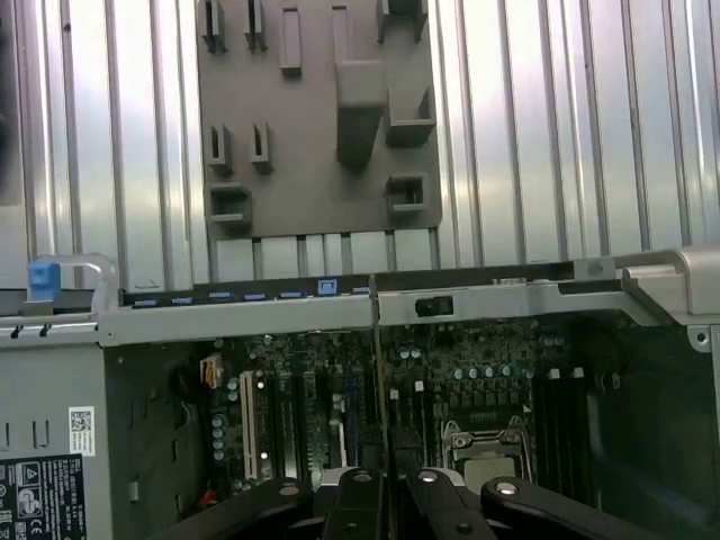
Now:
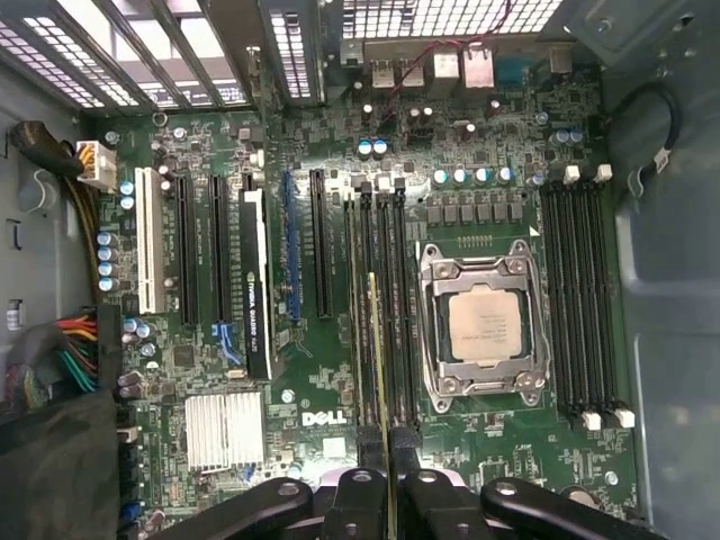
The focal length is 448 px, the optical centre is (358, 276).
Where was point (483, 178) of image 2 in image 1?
[490, 375]
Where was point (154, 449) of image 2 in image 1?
out of view
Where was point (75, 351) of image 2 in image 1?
hidden
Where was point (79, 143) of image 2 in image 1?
[201, 362]
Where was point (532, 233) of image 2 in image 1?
[525, 410]
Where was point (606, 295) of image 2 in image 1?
[578, 456]
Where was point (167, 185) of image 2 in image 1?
[262, 384]
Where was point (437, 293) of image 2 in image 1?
[455, 458]
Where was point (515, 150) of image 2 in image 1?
[514, 348]
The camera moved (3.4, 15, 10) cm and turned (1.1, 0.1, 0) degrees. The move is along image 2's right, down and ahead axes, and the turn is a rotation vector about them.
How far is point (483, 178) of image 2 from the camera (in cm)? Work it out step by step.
In image 1: (490, 375)
Lens distortion: small
Without the rotation = (490, 375) rotated by (-1.1, -0.1, 0) degrees = (490, 384)
Disparity in y = 384 - 178 = 206 px
Pixels from centre = 384 - 276 = 108 px
Depth = (focal length * move down - pixels from centre * move ahead) / disparity = (448 * 15 - 108 * 10) / 206 = (6720 - 1080) / 206 = 5640 / 206 = 27.4 cm
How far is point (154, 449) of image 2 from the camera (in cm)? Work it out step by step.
In image 1: out of view, so can't triangulate
Depth by eye: about 26.6 cm
